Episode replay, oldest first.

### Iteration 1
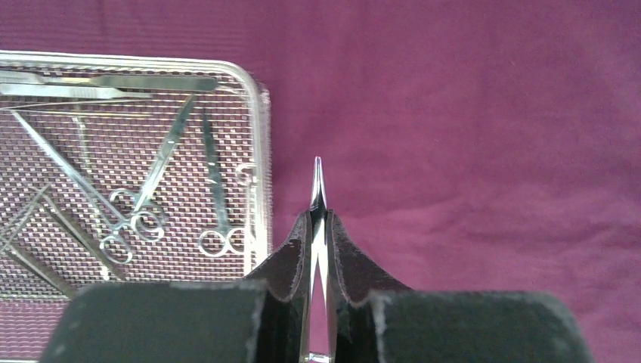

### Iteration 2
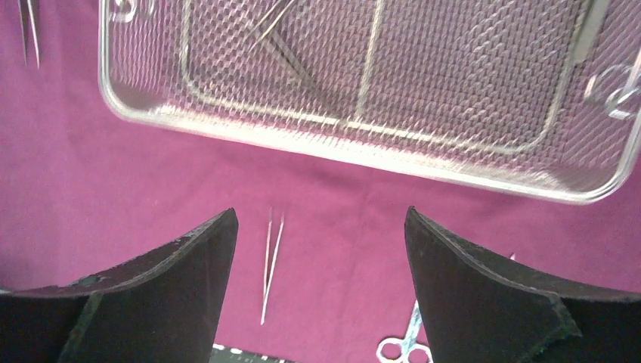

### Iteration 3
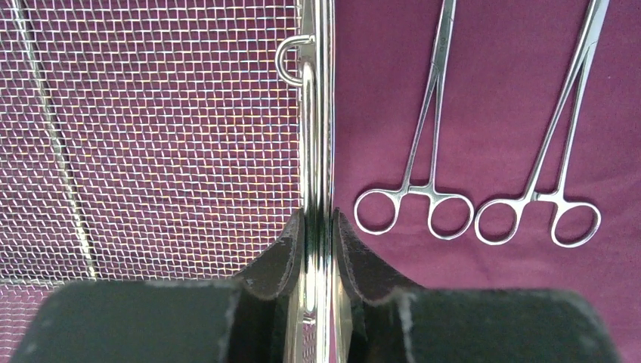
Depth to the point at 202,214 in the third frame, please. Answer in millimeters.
208 mm
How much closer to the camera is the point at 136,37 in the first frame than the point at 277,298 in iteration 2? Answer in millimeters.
58 mm
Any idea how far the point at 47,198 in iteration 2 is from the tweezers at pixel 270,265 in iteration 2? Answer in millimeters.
232 mm
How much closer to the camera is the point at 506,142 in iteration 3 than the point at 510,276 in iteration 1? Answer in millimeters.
139 mm
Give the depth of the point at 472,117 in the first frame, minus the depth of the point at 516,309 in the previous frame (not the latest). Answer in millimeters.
211 mm
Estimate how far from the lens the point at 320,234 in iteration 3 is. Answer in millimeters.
119 mm
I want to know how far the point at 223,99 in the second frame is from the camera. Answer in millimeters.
280 mm
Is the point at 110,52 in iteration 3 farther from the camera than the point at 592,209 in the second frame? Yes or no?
no
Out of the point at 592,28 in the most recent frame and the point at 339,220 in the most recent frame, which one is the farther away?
the point at 592,28 in the most recent frame
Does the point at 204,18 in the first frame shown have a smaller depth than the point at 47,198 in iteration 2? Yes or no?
yes
